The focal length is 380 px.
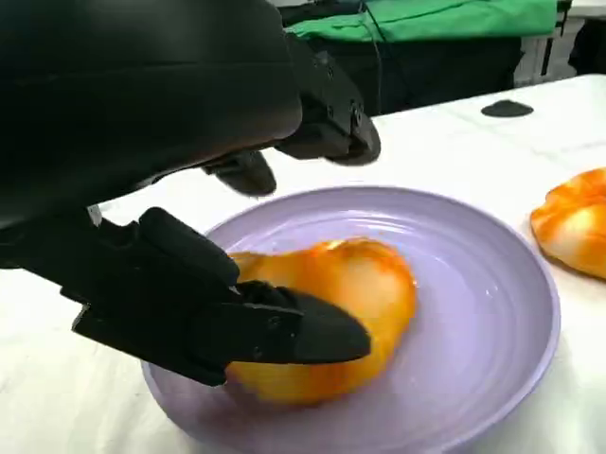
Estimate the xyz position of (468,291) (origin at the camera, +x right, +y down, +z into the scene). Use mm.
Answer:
(90, 36, 208)

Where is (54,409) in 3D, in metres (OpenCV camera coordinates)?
(-0.124, 0.089, 0.181)

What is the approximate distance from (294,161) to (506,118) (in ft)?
0.900

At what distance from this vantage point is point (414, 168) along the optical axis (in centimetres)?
36.9

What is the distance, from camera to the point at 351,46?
0.677 meters

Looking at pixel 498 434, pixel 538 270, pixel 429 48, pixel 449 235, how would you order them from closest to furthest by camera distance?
1. pixel 498 434
2. pixel 538 270
3. pixel 449 235
4. pixel 429 48

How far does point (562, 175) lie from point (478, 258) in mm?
171

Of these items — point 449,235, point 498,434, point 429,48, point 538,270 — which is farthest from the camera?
point 429,48

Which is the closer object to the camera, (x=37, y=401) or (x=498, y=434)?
(x=498, y=434)

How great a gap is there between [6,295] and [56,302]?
48 millimetres

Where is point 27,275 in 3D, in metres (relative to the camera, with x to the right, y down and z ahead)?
(-0.218, 0.037, 0.287)

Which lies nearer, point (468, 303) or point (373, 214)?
point (468, 303)

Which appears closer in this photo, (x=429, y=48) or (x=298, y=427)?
(x=298, y=427)

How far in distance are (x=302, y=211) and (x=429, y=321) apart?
0.128m

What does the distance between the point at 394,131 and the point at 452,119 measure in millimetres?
83

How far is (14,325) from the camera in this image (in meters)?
0.238

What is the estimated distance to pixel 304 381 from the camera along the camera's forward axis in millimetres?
154

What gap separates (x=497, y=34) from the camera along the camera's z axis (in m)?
0.681

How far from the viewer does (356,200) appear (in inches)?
11.06

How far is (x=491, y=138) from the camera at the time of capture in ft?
1.355

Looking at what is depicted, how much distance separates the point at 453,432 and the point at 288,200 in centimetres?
18.5

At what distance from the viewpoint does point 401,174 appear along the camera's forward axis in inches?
14.20

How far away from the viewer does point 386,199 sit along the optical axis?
0.897ft
